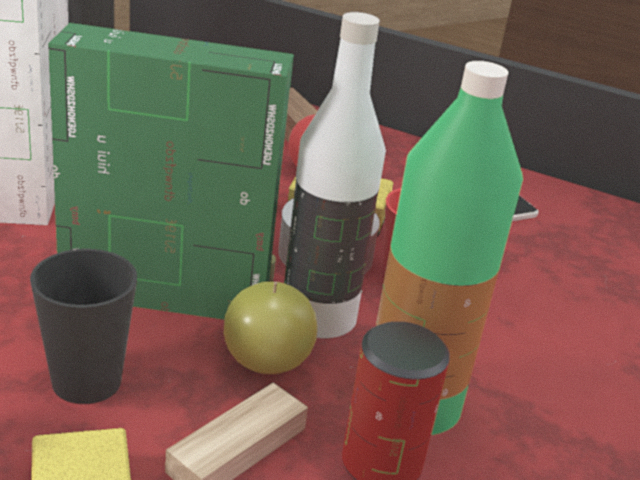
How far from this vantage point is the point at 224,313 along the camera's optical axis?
0.86 metres

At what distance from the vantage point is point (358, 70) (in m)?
0.74

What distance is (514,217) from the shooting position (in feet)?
3.61

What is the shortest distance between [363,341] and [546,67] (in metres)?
2.39

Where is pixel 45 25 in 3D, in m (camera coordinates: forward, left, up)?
(0.896, 0.274, 0.214)

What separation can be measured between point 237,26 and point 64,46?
2.206ft

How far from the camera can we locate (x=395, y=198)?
0.94 meters

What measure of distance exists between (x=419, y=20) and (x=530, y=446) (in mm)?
4222

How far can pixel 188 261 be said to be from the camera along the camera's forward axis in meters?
0.83

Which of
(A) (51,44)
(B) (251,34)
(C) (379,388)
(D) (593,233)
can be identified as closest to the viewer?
(C) (379,388)

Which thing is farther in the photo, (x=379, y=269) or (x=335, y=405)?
(x=379, y=269)

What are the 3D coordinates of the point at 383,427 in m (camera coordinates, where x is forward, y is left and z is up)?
(0.665, -0.047, -0.139)

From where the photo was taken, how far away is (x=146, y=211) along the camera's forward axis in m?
0.81

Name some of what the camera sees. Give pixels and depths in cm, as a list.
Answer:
- box [169, 160]: 78.2 cm
- bottle [338, 187]: 77.5 cm

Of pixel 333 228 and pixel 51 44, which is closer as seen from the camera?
pixel 51 44

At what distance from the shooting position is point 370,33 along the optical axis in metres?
0.73

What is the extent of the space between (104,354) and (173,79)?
0.23m

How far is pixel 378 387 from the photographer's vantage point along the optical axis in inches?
25.63
